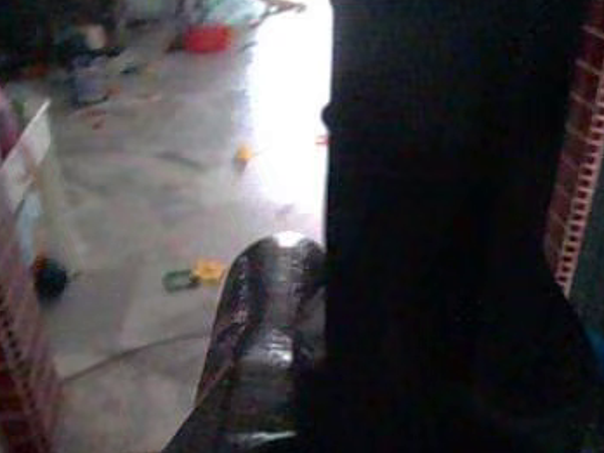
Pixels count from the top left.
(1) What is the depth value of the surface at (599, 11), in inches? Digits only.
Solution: 37.5
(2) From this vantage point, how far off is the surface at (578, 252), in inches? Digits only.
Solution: 41.8
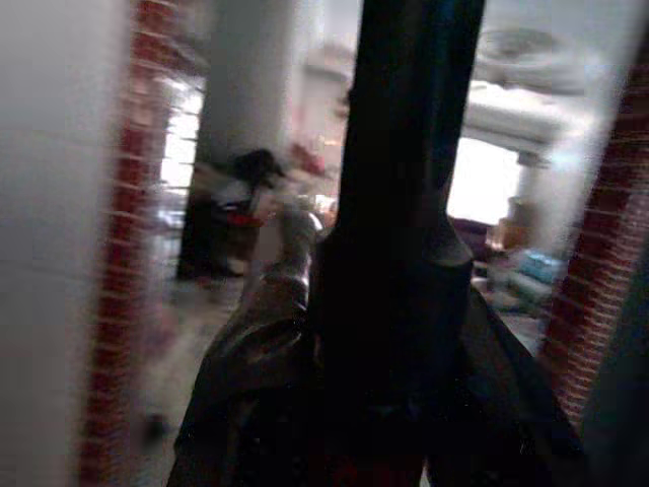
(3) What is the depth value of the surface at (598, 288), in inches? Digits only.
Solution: 31.5
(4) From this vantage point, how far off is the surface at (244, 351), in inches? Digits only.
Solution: 2.5
